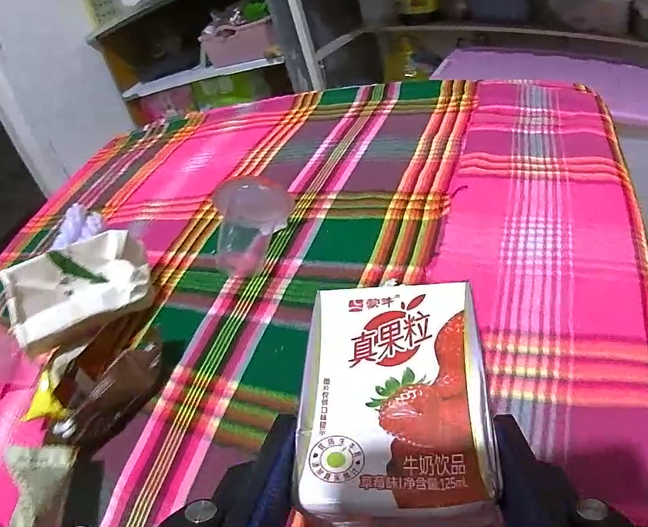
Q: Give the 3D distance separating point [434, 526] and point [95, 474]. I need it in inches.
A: 6.2 inches
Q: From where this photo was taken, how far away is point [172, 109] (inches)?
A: 51.2 inches
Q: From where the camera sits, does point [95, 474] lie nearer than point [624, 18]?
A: yes
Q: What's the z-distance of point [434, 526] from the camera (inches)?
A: 3.5 inches
